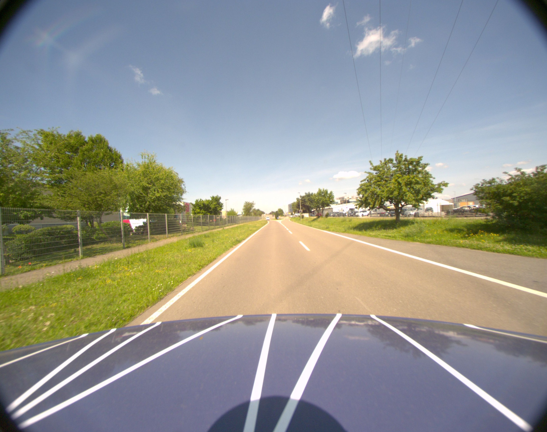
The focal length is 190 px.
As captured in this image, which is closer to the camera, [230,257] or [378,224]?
[230,257]

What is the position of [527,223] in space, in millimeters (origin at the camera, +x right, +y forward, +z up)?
(10630, 8080, -225)

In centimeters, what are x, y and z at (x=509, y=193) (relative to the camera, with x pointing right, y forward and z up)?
(993, 810, 102)

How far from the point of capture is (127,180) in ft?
49.1

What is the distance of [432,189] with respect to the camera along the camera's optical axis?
12.3m

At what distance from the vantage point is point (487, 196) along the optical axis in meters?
8.99

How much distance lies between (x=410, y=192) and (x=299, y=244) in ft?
28.7

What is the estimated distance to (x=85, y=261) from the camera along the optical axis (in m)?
8.27

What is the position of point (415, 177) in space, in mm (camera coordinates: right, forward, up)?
(9551, 13037, 2771)

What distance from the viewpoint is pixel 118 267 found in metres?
6.68

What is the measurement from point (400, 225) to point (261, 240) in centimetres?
1080

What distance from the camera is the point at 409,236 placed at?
11.1 metres

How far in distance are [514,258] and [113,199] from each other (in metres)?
19.0

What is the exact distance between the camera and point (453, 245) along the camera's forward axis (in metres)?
8.68

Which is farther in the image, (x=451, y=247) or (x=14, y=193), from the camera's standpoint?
(x=451, y=247)

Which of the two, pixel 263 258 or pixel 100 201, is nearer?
pixel 263 258

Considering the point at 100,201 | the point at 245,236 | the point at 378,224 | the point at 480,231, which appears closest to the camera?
the point at 480,231

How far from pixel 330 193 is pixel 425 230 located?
28.9 m

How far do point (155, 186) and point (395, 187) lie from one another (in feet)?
60.7

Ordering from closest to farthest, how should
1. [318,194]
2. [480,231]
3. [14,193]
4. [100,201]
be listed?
[14,193], [480,231], [100,201], [318,194]

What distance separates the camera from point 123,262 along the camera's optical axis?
7.65 metres

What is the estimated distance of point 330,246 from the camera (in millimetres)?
10128

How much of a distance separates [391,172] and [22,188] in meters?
21.0
